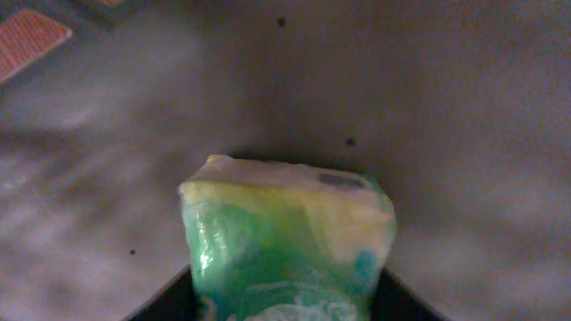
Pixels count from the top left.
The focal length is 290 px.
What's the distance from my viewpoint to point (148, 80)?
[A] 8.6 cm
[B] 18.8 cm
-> [A]
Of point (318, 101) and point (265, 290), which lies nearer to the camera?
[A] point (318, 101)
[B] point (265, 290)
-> [B]
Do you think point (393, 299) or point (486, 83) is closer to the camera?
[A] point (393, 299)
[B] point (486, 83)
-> [A]
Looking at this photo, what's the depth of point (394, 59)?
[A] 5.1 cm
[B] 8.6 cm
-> [B]
